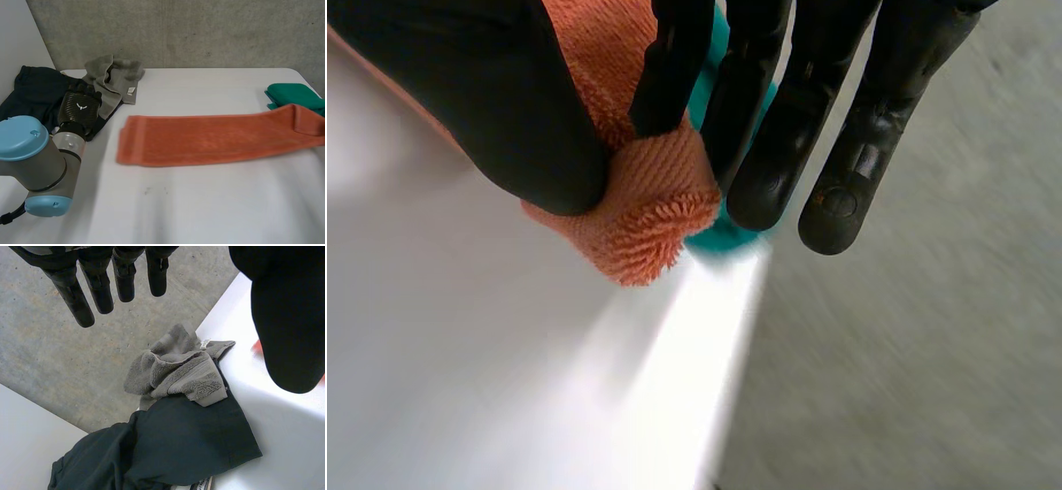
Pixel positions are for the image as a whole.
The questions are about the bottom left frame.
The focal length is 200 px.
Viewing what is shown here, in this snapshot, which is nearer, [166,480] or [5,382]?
[166,480]

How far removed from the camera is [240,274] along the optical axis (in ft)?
2.10

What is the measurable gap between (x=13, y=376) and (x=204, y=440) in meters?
0.62

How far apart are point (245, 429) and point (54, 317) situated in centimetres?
60.1

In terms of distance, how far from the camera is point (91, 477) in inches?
11.21

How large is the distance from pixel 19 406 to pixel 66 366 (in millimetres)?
169

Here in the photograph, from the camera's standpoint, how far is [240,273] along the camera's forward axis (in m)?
0.65

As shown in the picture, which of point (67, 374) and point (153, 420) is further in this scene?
point (67, 374)

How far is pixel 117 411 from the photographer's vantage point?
2.225 feet

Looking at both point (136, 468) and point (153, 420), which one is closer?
point (136, 468)

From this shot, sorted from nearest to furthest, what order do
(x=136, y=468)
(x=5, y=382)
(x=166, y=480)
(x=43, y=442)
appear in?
(x=166, y=480), (x=136, y=468), (x=43, y=442), (x=5, y=382)

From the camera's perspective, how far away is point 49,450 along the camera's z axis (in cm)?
50.1

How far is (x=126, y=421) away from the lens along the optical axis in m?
0.69

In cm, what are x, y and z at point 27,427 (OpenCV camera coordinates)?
(-35.9, 15.2, 52.4)

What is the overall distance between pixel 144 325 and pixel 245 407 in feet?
1.52

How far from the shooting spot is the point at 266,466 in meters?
0.19

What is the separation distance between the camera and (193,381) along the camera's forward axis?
0.34m

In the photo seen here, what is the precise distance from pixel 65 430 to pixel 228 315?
1.875ft

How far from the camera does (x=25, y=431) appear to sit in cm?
50.5

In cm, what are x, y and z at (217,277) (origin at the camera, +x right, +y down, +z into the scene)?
(17.9, -30.6, 65.7)

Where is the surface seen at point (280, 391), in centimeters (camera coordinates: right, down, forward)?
(13.5, 2.5, 22.7)

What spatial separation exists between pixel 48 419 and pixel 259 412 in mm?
594

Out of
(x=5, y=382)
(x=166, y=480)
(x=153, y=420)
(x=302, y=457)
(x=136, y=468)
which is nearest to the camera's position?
(x=302, y=457)
